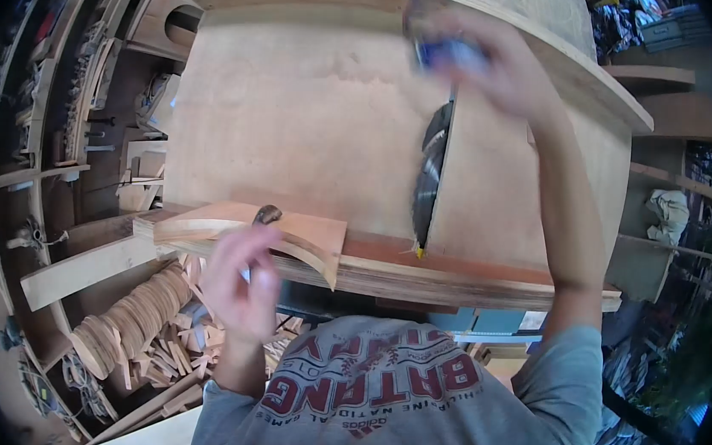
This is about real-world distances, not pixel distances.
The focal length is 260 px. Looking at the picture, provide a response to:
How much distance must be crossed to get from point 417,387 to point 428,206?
1.106ft

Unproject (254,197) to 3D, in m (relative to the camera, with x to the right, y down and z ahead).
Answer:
(-0.201, -0.050, 0.491)

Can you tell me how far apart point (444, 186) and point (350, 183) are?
18.1 centimetres

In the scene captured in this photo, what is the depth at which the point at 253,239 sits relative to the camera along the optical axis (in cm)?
19.5

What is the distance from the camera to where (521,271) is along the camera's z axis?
465 millimetres

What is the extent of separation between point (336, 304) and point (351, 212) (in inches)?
8.09

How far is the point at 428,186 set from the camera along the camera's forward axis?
0.48 meters

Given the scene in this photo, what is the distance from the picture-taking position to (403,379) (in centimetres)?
28.1

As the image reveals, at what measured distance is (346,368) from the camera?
13.34 inches

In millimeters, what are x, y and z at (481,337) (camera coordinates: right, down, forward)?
(336, 309, 595)

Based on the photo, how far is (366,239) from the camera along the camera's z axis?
0.48 meters

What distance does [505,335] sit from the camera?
599mm

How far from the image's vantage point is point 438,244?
50.1 centimetres

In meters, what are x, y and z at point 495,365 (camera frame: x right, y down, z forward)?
(0.573, 0.584, 0.846)

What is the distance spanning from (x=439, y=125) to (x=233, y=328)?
1.509 ft

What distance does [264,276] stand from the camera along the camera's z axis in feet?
0.63

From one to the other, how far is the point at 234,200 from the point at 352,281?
29.1 centimetres
